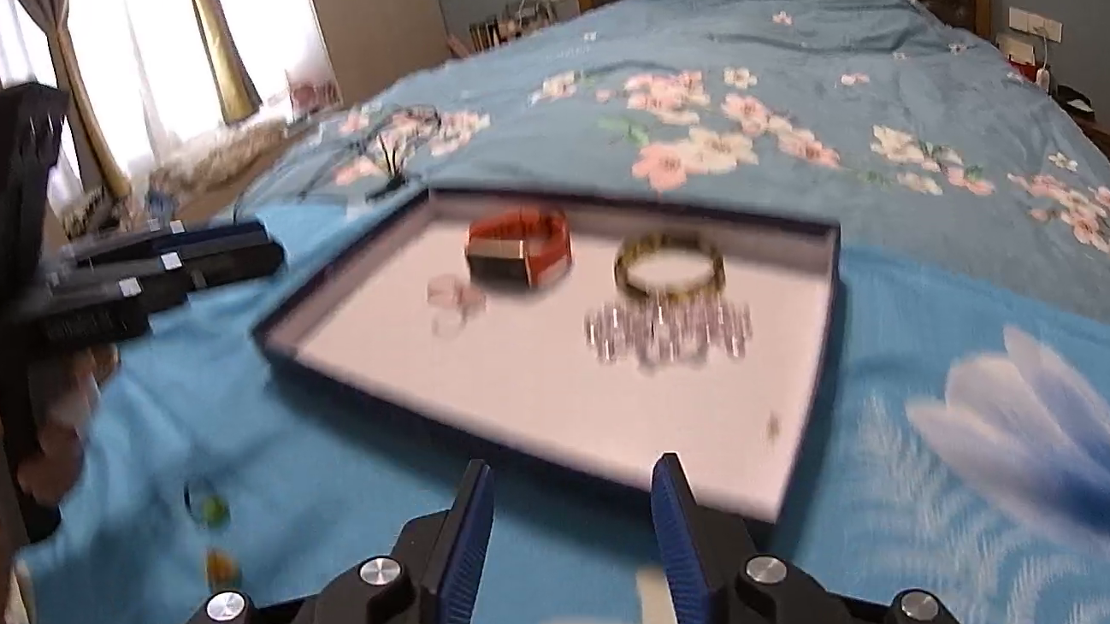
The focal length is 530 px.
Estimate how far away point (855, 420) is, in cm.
19.9
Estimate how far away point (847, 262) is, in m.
0.271
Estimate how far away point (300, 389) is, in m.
0.277
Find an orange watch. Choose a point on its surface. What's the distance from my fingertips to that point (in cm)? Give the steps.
Where the fingertips would meet: pixel (574, 490), depth ≈ 12.9 cm
Orange watch: pixel (535, 260), depth ≈ 29.8 cm
Ahead = object depth − fingertip depth = 29.8 − 12.9 = 16.9 cm
Right of the fingertips ≈ -2.1 cm
Down from the fingertips ≈ -8.5 cm
Distance = √(ahead² + right² + down²) = √(16.9² + (-2.1)² + (-8.5)²) = 19.0 cm
